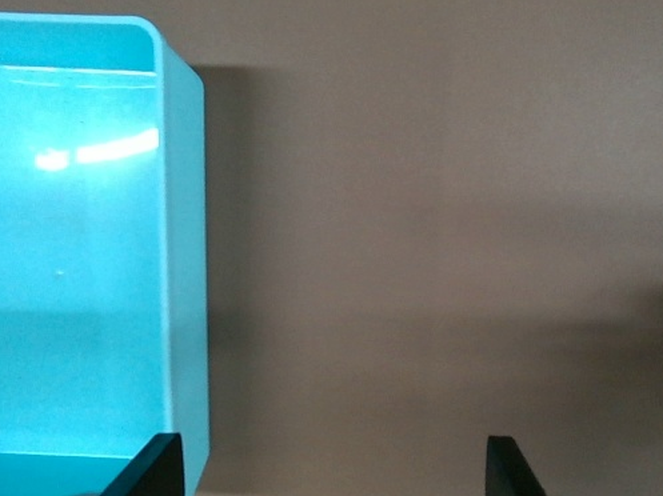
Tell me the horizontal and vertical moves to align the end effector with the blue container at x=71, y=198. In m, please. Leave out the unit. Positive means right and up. (-0.207, 0.096)
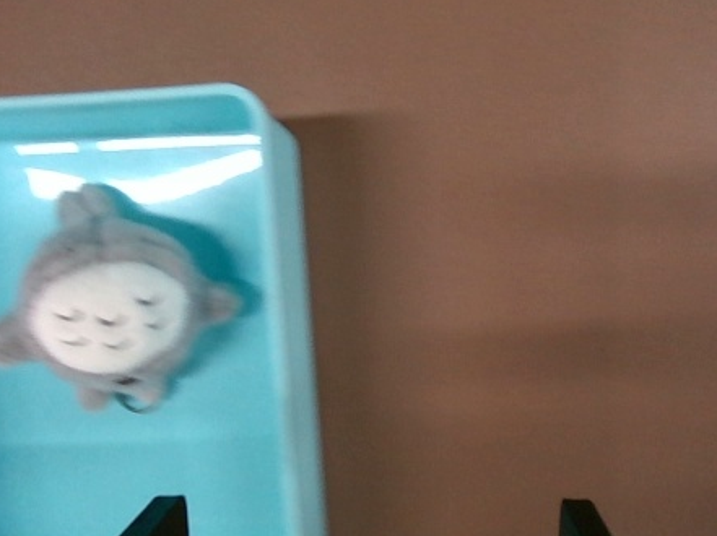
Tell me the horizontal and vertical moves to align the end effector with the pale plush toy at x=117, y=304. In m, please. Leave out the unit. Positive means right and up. (-0.126, 0.047)
